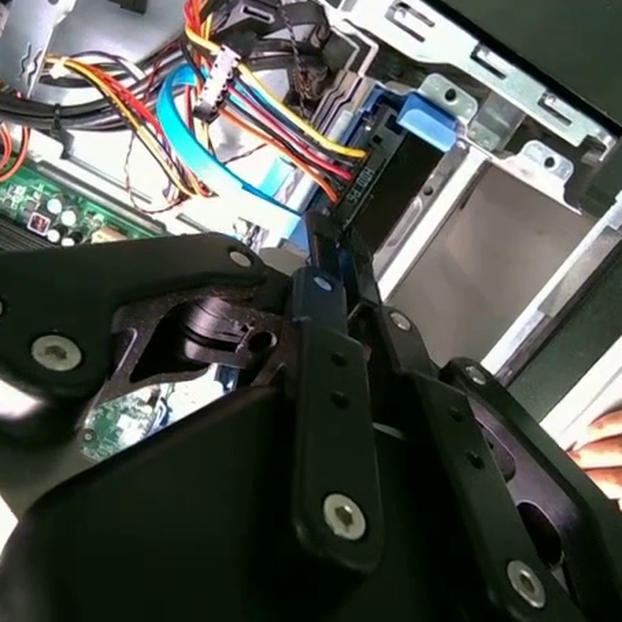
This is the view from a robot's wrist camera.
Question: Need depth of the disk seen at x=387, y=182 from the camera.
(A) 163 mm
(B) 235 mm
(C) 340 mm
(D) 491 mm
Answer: A

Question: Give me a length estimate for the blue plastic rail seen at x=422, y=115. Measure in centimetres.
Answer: 1.8 cm

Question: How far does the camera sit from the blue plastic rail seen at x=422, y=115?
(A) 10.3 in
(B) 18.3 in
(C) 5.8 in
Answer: C

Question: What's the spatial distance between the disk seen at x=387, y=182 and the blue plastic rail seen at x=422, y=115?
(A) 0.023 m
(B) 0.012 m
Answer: A

